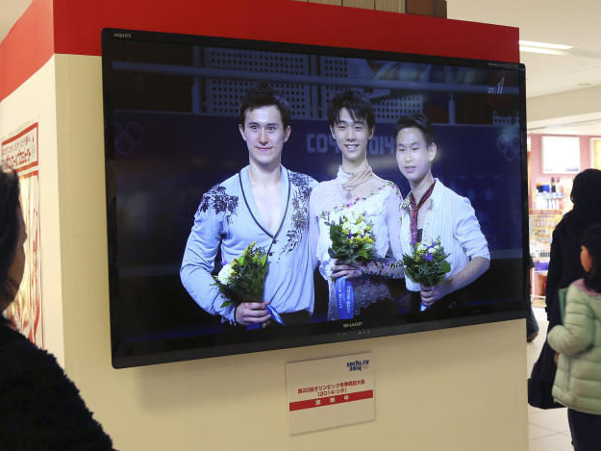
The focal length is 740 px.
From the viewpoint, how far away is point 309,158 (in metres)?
2.19

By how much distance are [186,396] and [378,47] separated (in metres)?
1.24

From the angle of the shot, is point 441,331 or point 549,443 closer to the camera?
point 441,331

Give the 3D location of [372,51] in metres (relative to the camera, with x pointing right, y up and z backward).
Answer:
(0.22, 0.53, -2.26)

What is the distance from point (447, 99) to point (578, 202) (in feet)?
5.29

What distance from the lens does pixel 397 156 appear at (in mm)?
2307

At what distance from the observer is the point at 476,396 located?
8.48ft

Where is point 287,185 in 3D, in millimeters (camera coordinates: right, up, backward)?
(-36, 117, -2159)

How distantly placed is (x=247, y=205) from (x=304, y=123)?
0.30 m

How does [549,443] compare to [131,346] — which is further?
[549,443]

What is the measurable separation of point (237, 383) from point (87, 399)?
1.41 ft

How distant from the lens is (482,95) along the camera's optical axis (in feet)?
8.02

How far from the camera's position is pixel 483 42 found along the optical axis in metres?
2.56

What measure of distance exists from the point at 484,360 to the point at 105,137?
151cm

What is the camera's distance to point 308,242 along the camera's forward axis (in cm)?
219

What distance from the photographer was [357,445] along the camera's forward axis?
7.79ft

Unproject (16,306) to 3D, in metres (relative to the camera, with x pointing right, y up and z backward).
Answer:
(-1.05, -0.30, -2.80)

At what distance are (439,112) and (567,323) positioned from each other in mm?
1201

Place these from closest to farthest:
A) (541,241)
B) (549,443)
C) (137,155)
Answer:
(137,155) < (549,443) < (541,241)

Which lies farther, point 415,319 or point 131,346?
point 415,319

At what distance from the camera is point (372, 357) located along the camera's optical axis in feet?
7.86

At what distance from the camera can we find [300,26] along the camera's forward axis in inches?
88.9

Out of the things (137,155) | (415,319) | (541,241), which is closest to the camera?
(137,155)
